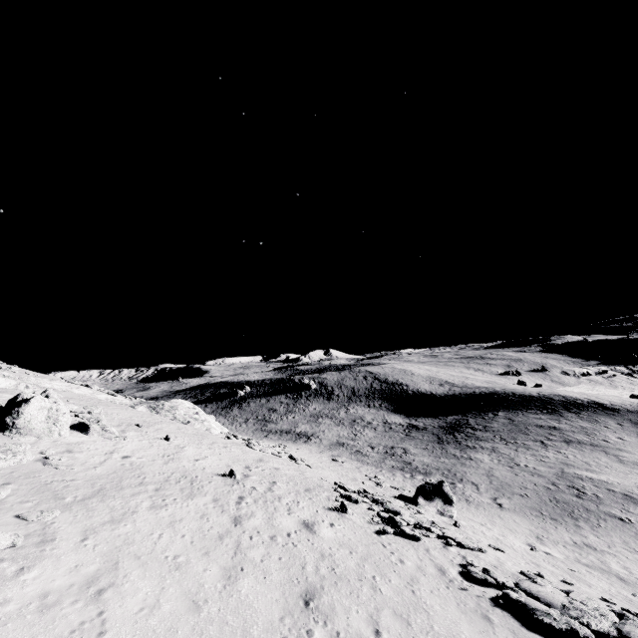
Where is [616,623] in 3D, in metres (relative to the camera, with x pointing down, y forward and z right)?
(10.19, 10.67, 9.95)

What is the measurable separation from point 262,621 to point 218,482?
9782 mm

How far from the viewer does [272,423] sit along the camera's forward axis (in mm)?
77562

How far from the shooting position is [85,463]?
1619cm

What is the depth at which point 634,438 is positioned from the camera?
46.8 m

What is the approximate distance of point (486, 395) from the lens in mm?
77375

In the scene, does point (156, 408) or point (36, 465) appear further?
point (156, 408)

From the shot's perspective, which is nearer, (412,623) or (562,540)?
(412,623)

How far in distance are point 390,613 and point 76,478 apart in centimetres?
1395

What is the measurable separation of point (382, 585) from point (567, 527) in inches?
848

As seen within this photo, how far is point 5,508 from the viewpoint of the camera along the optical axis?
10.9m

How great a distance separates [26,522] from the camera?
1042cm

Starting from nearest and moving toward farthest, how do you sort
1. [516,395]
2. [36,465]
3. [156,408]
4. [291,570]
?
1. [291,570]
2. [36,465]
3. [156,408]
4. [516,395]

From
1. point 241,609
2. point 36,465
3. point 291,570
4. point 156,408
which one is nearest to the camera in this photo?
point 241,609

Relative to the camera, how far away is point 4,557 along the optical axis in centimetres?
874

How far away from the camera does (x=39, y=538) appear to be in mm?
9820

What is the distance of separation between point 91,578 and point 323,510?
35.2ft

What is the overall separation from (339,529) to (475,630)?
6509 mm

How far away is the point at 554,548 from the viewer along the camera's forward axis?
2064 cm

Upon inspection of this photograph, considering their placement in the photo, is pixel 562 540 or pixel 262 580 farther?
pixel 562 540

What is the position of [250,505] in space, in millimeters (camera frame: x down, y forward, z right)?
(8972, 15312, -3278)

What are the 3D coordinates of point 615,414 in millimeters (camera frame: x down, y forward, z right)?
(16871, 56531, 52556)

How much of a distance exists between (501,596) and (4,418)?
80.2 ft
